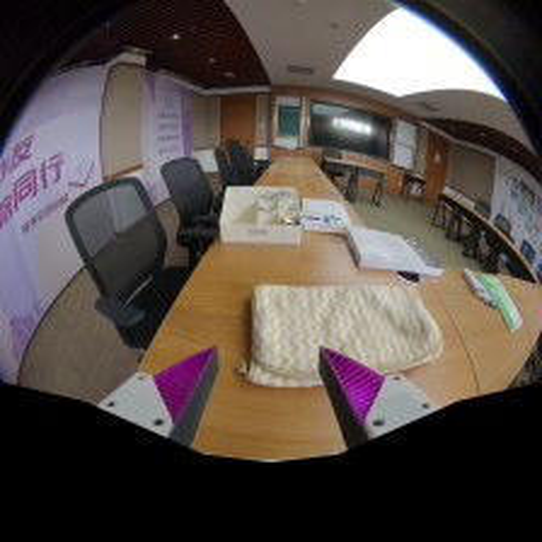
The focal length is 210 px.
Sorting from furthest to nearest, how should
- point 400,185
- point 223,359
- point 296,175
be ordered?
point 400,185, point 296,175, point 223,359

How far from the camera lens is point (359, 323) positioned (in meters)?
0.312

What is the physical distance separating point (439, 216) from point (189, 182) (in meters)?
5.556

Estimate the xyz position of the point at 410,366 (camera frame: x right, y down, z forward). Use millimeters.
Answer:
(211, 146, 244)

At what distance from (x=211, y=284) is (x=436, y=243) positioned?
3.543 m

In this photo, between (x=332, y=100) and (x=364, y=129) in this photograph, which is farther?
(x=364, y=129)

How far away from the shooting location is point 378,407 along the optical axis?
69 mm

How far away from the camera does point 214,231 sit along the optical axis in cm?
90.5

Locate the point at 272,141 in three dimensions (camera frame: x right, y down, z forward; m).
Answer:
(0.024, -3.328, 4.763)

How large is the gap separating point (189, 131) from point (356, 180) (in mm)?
3595

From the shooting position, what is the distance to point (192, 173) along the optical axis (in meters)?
1.286

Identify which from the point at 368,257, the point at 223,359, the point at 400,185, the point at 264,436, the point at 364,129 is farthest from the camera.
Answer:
the point at 400,185

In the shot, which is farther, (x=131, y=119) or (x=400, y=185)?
(x=400, y=185)

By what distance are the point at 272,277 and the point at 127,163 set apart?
274.1cm

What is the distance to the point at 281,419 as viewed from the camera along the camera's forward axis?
207 mm

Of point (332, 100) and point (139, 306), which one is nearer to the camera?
point (139, 306)

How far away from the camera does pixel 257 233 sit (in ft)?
1.786

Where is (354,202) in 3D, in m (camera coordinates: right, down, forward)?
(1.620, -1.329, 3.760)

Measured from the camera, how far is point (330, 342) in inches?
11.11

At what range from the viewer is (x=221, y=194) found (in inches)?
69.31

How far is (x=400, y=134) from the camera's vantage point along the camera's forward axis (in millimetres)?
4143

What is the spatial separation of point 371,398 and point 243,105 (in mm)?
6083

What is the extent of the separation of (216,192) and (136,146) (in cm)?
195.4
